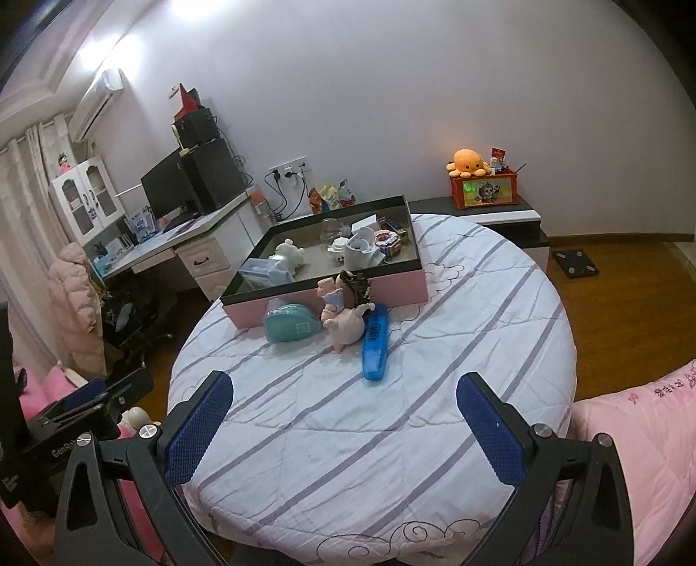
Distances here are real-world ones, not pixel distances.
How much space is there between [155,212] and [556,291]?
7.082 feet

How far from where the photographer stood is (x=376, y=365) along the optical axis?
254 mm

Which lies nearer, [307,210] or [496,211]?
[496,211]

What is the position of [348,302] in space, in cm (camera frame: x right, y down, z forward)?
(0.6, 0.5, 29.9)

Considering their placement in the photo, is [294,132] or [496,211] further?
[294,132]

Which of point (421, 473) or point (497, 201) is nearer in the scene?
point (421, 473)

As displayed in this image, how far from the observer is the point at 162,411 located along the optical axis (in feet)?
4.125

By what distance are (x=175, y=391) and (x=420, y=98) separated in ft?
4.834

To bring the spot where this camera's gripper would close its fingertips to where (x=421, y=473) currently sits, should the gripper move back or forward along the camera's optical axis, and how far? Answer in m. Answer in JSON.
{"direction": "forward", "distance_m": 0.039}

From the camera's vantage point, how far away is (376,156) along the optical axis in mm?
1277

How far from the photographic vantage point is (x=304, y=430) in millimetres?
229

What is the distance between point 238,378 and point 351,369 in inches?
5.75

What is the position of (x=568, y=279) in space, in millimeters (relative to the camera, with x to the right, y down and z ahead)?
(1244, -107, 1089)

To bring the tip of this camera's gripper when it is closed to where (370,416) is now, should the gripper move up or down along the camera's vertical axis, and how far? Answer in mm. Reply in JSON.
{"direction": "down", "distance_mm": 68}

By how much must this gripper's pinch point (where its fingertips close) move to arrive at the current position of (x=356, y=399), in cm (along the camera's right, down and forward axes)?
(1.2, 5.9, 11.3)

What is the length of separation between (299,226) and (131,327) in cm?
176.9

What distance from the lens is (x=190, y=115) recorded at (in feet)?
3.247

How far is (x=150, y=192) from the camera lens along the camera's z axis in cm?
143.4

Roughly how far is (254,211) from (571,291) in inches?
72.08

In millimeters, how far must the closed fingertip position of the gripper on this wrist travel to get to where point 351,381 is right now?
140

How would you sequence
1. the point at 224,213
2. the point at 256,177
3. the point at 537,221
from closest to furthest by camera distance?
the point at 537,221 → the point at 224,213 → the point at 256,177

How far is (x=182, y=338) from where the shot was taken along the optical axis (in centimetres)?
179.1

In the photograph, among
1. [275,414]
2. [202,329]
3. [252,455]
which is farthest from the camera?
[202,329]

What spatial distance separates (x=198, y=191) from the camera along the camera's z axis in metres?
1.204

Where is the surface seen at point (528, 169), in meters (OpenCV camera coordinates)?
(1.027, -0.715, 1.098)

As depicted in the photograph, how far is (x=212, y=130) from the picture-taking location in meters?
1.158

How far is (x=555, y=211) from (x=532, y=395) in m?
1.631
